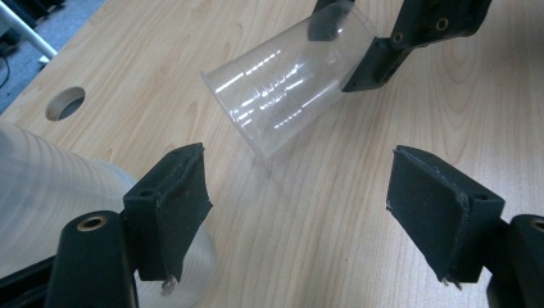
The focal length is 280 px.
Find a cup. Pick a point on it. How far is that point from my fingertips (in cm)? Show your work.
Where the fingertips would meet: at (295, 172), depth ~ 11.4 cm
Cup: at (275, 87), depth ~ 15.8 cm
Ahead = object depth - fingertip depth = 15.8 - 11.4 = 4.4 cm
Right of the fingertips ~ -0.8 cm
Down from the fingertips ~ -4.5 cm
Straight-line distance = sqrt(ahead**2 + right**2 + down**2) = sqrt(4.4**2 + (-0.8)**2 + (-4.5)**2) = 6.3 cm
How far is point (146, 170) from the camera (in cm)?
24.4
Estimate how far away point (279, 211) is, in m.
0.200
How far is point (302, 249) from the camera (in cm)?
18.4
